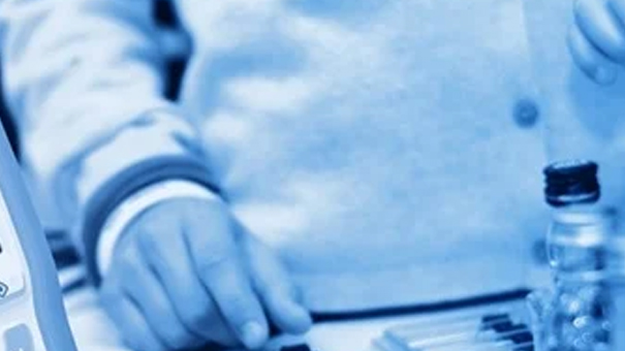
Query: If I'm looking through this camera, how far away is the ribbed cuff at (129, 188)?
Result: Along the camera's viewing axis, the ribbed cuff at (129, 188) is 5.1 ft out.
